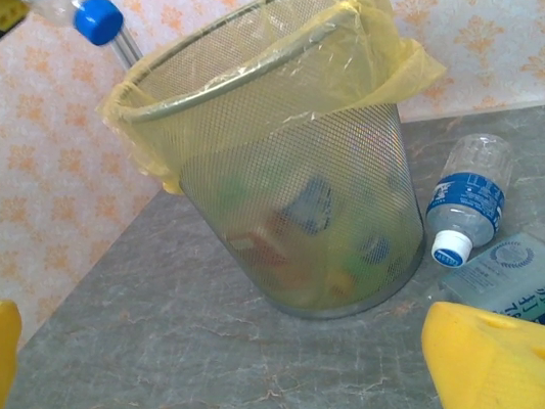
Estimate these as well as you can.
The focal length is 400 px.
After rotating the image 180 degrees, is the blue cap at pixel (98, 18) on the right or left of the bottle at pixel (464, 211)?
Right
Is the statement 'the blue cap at pixel (98, 18) is to the left of the gripper, as the camera sees it' false or true?
True
To make the centring error on the blue label at pixel (470, 190) worse, should the camera be rotated right or left?
Left
Which half of the picture would contain the bottle at pixel (464, 211), right or left, after a flip that keeps the left and right edges where they are?
Right
Suppose both were swapped for identical balls at the same spots. Which ball would appear tinier, the blue cap at pixel (98, 18) or the bottle at pixel (464, 211)?
The bottle
